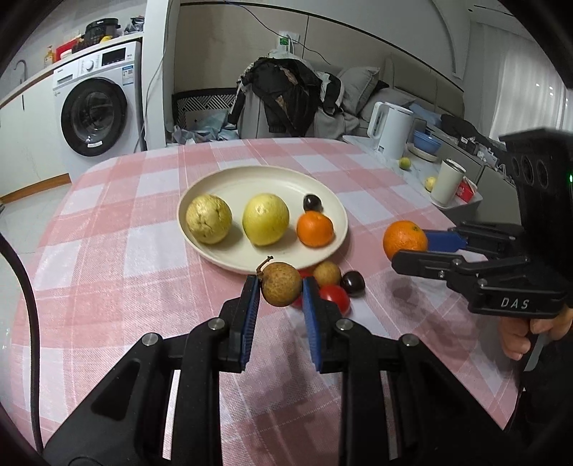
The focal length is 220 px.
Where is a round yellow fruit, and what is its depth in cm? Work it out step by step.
Location: (265, 215)
Opposite edges: (265, 193), (265, 245)
Size in pixels = 245 - 193 = 52 px
Actual size: about 5.2 cm
Depth = focal length * actual size / size in pixels = 220 * 5.2 / 52 = 22.0 cm
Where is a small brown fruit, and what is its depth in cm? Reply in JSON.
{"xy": [327, 272], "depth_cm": 18.8}
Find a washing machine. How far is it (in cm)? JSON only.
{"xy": [112, 120], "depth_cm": 89.0}
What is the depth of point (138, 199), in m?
0.275
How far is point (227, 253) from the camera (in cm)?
21.7
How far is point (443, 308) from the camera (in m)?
0.188
